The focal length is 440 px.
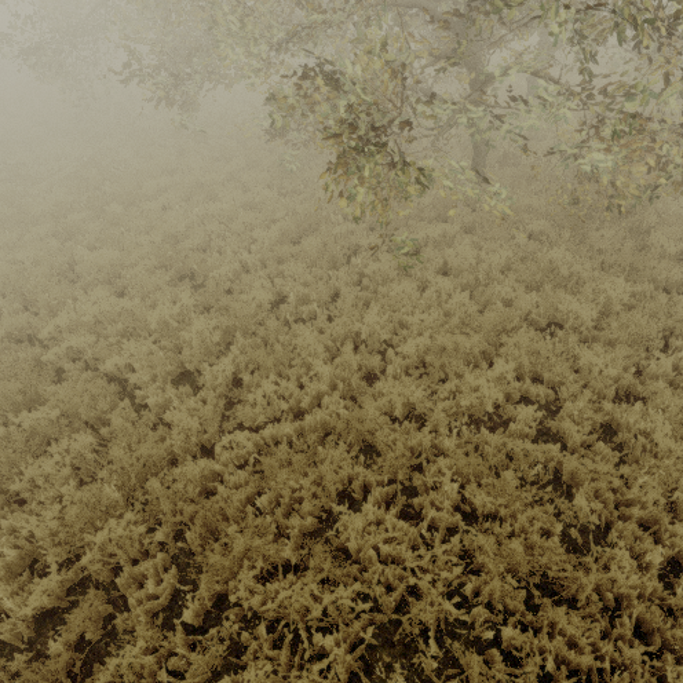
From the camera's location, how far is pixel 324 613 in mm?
4673

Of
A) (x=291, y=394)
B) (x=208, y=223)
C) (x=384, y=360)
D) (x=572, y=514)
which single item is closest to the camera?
(x=572, y=514)

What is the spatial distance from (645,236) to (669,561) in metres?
5.92

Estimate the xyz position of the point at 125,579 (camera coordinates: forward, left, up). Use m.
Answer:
(5.00, 2.27, -2.49)

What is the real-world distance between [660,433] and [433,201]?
654 cm

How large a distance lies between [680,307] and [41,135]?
66.1 feet

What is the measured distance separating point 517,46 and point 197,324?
20.8m

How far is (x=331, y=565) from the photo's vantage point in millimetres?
4770

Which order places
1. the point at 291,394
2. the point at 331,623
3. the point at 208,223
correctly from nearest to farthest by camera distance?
the point at 331,623, the point at 291,394, the point at 208,223

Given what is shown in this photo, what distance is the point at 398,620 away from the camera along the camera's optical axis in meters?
4.53

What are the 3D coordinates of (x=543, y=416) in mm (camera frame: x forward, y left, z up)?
(5872, -2714, -988)

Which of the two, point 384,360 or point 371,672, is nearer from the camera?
point 371,672

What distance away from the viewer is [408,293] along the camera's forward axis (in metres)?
7.45

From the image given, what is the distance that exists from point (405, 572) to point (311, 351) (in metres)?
3.11

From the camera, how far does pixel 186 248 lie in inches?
368

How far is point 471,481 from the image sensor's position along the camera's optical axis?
5.07m

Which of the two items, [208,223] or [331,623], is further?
[208,223]

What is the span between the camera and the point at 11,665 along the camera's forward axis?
4683 mm

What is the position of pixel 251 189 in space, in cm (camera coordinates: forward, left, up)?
(1140, 234, 402)

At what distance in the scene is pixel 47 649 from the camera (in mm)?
4837

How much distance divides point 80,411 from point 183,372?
1.50 m

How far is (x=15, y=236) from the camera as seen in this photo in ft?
35.1

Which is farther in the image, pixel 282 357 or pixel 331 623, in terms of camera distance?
pixel 282 357
